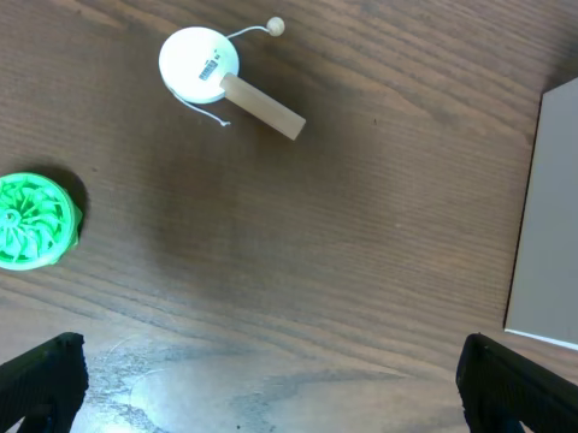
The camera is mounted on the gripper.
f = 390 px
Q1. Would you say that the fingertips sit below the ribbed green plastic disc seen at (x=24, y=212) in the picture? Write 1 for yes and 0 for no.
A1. 1

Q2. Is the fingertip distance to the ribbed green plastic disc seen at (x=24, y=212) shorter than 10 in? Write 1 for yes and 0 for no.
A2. 1

